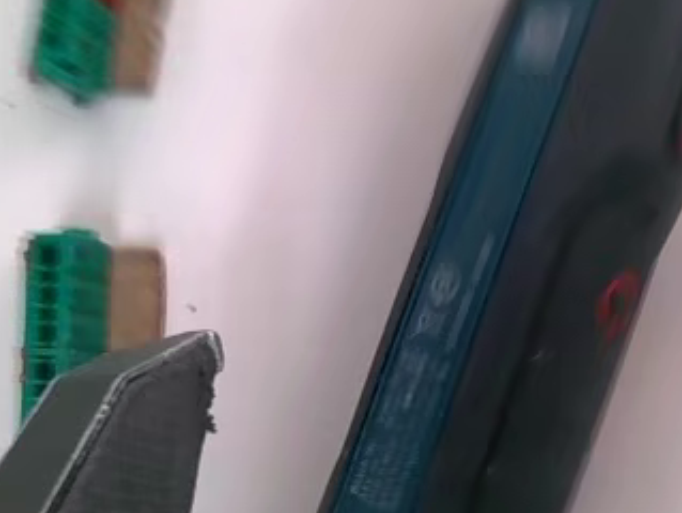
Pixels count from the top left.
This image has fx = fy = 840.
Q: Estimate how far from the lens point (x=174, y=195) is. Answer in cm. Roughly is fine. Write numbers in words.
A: Sixteen centimetres.
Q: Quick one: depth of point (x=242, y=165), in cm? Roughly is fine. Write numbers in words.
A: Fifteen centimetres.
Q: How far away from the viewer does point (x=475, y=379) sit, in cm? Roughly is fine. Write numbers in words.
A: Eleven centimetres.
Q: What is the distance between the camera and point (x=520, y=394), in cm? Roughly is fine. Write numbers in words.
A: Eleven centimetres.
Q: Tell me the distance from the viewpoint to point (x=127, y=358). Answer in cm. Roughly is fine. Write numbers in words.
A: Nine centimetres.
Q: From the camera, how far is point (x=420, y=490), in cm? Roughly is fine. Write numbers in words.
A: Eleven centimetres.
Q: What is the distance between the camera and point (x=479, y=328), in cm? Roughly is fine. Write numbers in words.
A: Eleven centimetres.
